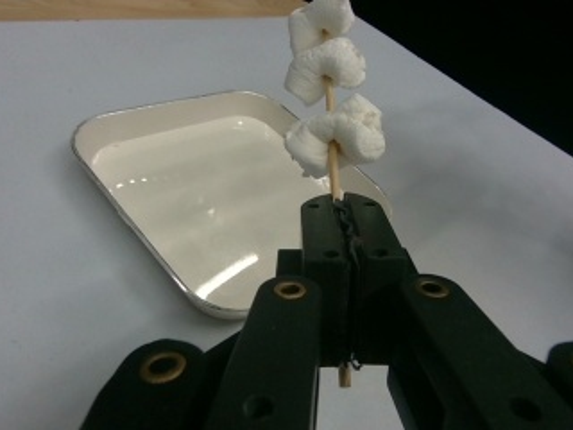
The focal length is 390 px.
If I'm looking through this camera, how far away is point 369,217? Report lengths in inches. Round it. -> 4
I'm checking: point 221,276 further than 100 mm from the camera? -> Yes
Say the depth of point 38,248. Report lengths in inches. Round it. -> 7
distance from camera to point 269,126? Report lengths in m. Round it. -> 0.30
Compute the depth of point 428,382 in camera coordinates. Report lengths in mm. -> 62
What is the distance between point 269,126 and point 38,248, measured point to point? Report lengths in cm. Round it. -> 18
